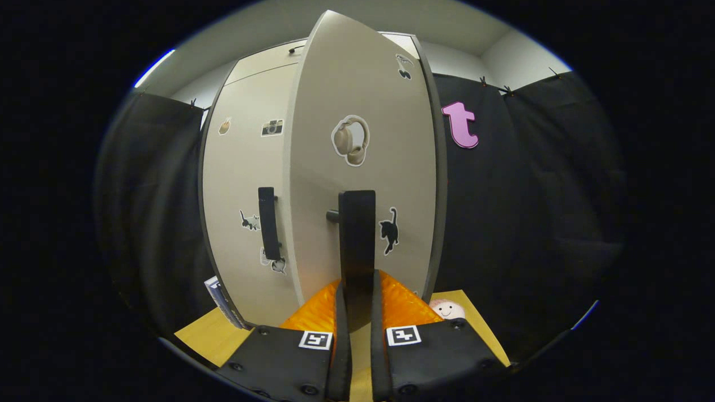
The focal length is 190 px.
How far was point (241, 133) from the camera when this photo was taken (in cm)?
15.2

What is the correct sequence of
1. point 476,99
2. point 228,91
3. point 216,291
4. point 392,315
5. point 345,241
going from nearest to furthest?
1. point 392,315
2. point 345,241
3. point 228,91
4. point 216,291
5. point 476,99

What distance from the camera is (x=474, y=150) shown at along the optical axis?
0.589 meters

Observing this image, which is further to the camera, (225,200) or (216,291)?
(216,291)

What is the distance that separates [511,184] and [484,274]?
477 mm

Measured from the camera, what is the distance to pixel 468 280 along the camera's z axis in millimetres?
635

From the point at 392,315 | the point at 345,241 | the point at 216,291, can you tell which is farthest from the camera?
the point at 216,291

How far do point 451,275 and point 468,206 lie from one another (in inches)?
13.48

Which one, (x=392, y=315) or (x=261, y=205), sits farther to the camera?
(x=261, y=205)

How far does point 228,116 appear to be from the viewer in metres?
0.151

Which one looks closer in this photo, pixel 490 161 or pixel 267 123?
pixel 267 123

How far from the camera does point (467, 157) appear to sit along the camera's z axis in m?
0.596

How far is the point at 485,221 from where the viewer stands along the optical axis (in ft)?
1.995

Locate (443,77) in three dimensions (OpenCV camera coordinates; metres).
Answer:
(0.382, -0.623, 0.555)

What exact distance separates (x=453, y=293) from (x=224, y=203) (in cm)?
79.3

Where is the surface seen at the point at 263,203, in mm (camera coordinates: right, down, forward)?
(-84, 2, 147)

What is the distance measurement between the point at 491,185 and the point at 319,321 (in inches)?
30.78

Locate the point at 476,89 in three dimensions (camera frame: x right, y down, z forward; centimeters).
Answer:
(55.0, -58.9, 54.4)

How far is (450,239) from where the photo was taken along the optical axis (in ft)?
2.090

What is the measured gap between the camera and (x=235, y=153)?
0.155m

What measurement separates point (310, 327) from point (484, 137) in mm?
835

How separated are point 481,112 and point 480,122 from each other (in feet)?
0.201

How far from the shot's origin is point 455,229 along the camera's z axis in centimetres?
63.1
